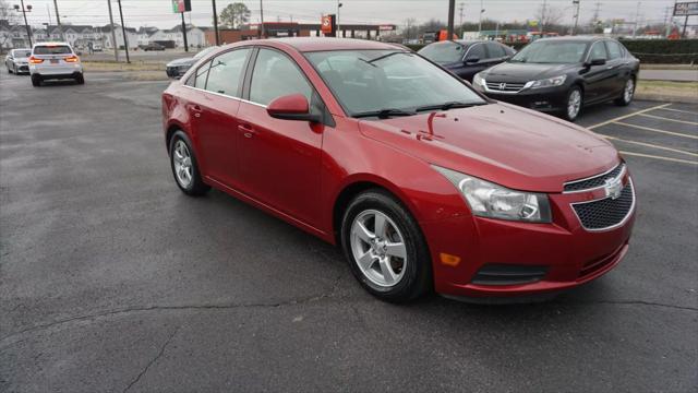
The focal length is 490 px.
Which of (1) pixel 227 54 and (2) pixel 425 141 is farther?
(1) pixel 227 54

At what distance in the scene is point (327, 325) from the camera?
297 cm

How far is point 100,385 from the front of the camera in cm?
248

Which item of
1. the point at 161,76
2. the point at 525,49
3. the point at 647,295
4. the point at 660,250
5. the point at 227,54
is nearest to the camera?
the point at 647,295

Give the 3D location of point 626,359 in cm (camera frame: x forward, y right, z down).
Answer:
(263, 150, 88)

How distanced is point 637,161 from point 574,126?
3914mm

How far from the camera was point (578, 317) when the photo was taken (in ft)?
9.94

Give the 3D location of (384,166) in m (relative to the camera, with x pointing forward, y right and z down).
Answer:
(2.96, 0.21, -0.18)

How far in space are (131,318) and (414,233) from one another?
1866 mm

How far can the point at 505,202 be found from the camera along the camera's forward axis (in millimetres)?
2600

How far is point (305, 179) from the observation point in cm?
352

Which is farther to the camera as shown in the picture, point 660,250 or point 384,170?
point 660,250

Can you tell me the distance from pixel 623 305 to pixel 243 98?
3.25 metres

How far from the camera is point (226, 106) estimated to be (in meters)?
4.33

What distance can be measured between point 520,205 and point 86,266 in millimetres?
3232

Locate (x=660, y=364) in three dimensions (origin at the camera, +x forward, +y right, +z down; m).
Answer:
(2.60, 1.66, 0.89)

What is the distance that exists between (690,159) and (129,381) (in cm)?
751

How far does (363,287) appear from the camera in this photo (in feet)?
10.9

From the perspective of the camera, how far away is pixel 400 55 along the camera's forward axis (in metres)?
4.40

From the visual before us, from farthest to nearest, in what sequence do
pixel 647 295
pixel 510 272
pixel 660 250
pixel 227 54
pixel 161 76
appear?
pixel 161 76
pixel 227 54
pixel 660 250
pixel 647 295
pixel 510 272

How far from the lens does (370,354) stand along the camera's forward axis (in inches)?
106

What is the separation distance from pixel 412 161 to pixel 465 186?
0.36 m

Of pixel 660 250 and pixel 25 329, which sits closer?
pixel 25 329
